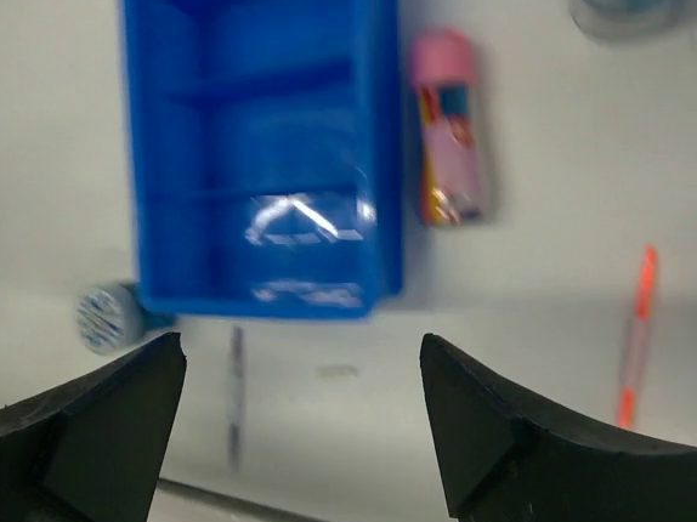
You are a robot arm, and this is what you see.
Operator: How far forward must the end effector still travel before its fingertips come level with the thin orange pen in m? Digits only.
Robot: 0.078
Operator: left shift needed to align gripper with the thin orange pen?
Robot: no
